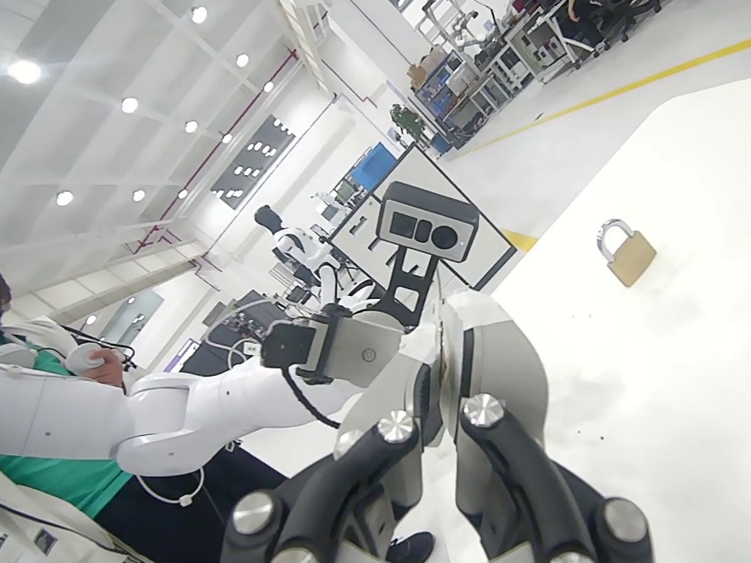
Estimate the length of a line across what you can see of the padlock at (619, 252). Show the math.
Physical size ≈ 4.3 cm
Opposite edges: (608, 264), (639, 232)
Size in pixels = √((639 − 608)² + (264 − 232)²) = 45 px
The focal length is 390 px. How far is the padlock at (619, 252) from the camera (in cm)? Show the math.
Distance from the camera = focal length × physical size ÷ size in pixels = 390 × 4.3 ÷ 45 = 37.3 cm
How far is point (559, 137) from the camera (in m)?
3.325
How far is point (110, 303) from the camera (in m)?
5.303
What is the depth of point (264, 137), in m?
5.903
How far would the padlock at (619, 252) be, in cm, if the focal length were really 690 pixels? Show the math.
Distance from the camera = focal length × physical size ÷ size in pixels = 690 × 4.3 ÷ 45 = 65.9 cm
